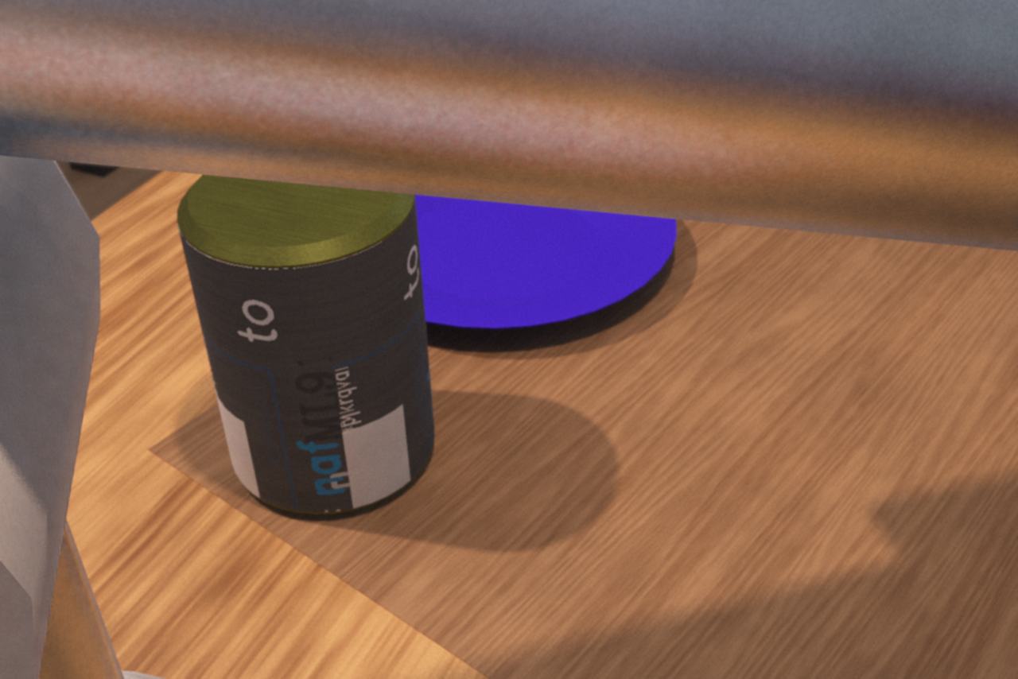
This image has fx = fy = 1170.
Q1. What's the range from the camera to the point at (340, 226)?
[A] 34.7 centimeters
[B] 50.1 centimeters
A1. [A]

Q2. What's the range from the camera to the can at (312, 337)?
[A] 60.5 centimeters
[B] 35.5 centimeters
A2. [B]

Q3. What's the range from the camera to the point at (602, 455)?
[A] 141.6 centimeters
[B] 42.6 centimeters
[C] 258.0 centimeters
[D] 77.7 centimeters
A3. [B]

Q4. What's the range from the camera to the point at (562, 26)?
[A] 30.6 centimeters
[B] 16.0 centimeters
A4. [B]

Q5. What's the range from the camera to the point at (787, 47)?
[A] 27.3 centimeters
[B] 17.3 centimeters
[C] 43.3 centimeters
A5. [B]

Q6. What's the range from the camera to the point at (118, 168)?
[A] 24.6 centimeters
[B] 245.3 centimeters
[C] 53.0 centimeters
[D] 114.0 centimeters
A6. [B]

Q7. Less than 20 centimeters between the lens and the point at (322, 325)?
[A] Yes
[B] No
A7. [B]

Q8. What distance separates the point at (114, 172) from the camera?
[A] 243.8 centimeters
[B] 347.0 centimeters
A8. [A]

